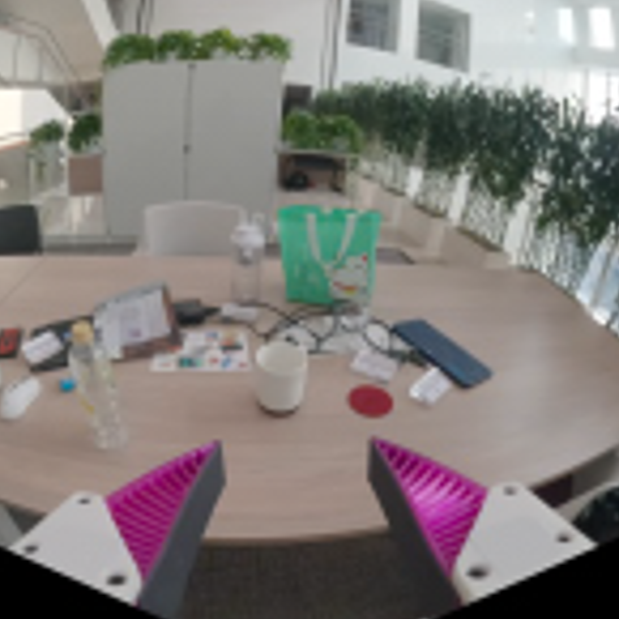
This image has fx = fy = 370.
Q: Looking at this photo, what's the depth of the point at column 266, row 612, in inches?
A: 34.2 in
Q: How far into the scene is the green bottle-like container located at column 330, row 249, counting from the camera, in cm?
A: 96.0 cm
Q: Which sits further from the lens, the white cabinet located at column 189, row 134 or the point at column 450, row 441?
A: the white cabinet located at column 189, row 134
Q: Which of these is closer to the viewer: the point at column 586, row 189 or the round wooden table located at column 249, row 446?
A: the round wooden table located at column 249, row 446
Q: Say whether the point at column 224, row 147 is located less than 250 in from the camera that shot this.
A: yes
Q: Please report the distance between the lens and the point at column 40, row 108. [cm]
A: 380.8 cm
